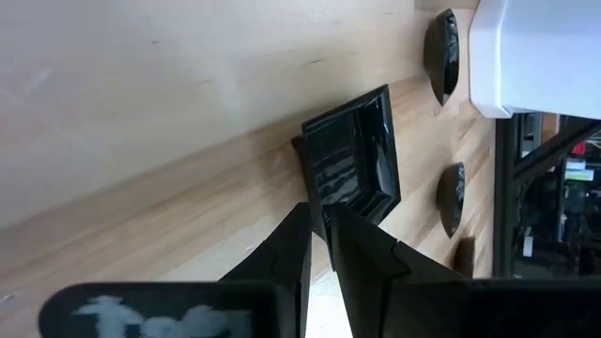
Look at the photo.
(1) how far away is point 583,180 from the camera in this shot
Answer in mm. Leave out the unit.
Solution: 2874
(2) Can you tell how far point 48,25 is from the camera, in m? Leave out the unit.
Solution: 0.064
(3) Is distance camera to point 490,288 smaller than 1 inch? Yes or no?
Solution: No.
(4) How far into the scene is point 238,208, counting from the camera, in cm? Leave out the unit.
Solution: 10.4
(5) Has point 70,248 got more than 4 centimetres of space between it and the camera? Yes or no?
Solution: Yes.
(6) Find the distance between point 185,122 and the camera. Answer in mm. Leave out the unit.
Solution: 87
